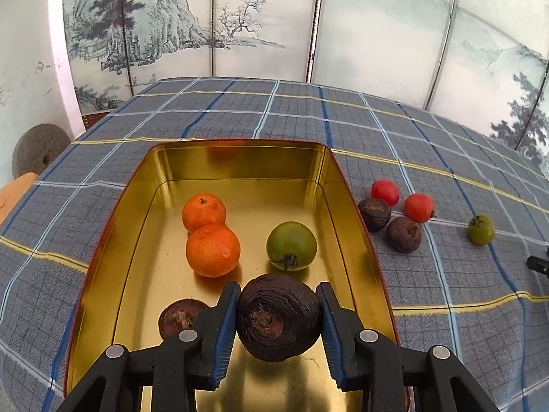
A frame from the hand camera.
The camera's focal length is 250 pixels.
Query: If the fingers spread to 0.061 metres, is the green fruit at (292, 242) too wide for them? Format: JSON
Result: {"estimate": false}
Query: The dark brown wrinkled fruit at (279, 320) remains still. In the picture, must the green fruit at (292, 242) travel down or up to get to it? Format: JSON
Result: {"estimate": "down"}
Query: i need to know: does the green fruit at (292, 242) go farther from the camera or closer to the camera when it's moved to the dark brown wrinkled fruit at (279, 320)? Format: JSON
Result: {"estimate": "closer"}
